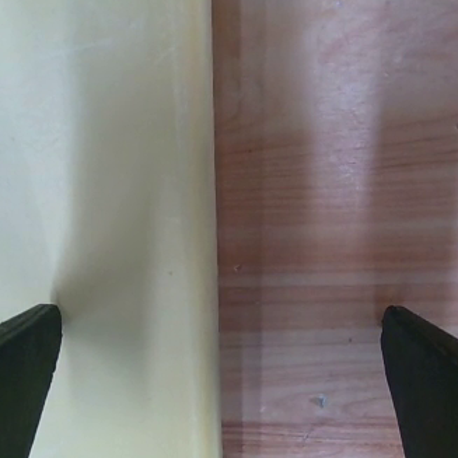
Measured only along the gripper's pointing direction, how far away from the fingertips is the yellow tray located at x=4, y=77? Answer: 3.2 centimeters
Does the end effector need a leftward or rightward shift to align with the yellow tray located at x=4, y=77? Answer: left
